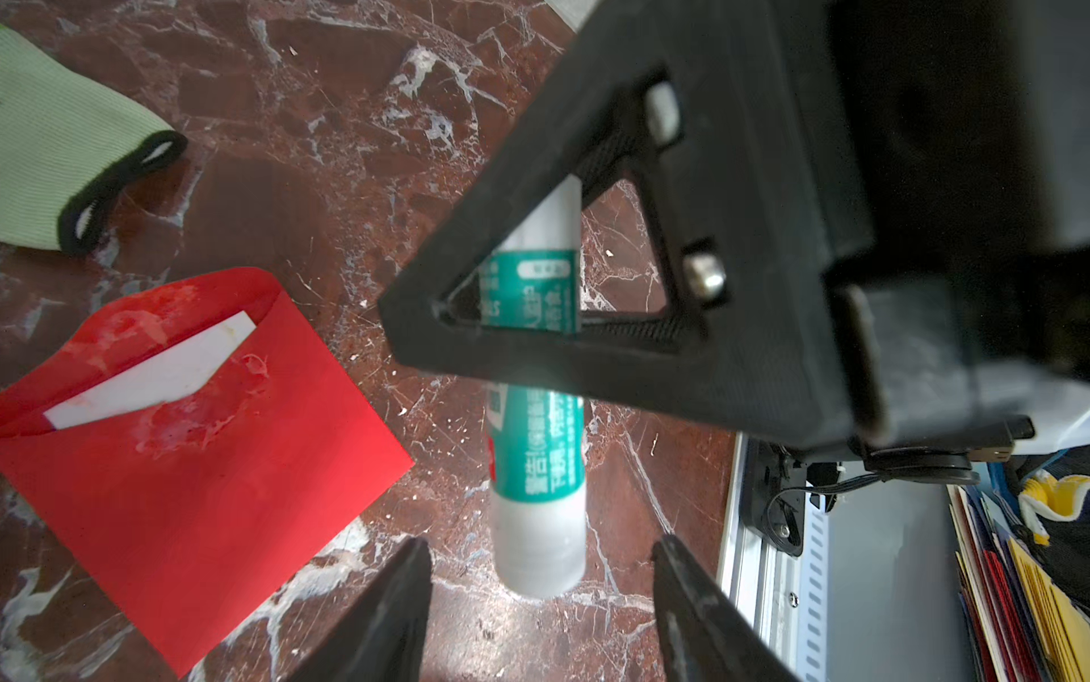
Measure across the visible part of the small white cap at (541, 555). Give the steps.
Physical size ≈ 2.2 cm
Edge pixels: (537, 502), (545, 598)
Size in the image = √((545 − 537)² + (598 − 502)²) = 96 px
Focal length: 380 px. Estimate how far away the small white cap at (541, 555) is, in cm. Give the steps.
Distance = focal length × physical size ÷ size in the image = 380 × 2.2 ÷ 96 = 8.7 cm
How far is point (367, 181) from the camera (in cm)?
24.0
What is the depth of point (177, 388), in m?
0.166
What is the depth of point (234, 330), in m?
0.181
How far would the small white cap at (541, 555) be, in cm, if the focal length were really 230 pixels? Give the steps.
Distance = focal length × physical size ÷ size in the image = 230 × 2.2 ÷ 96 = 5.3 cm
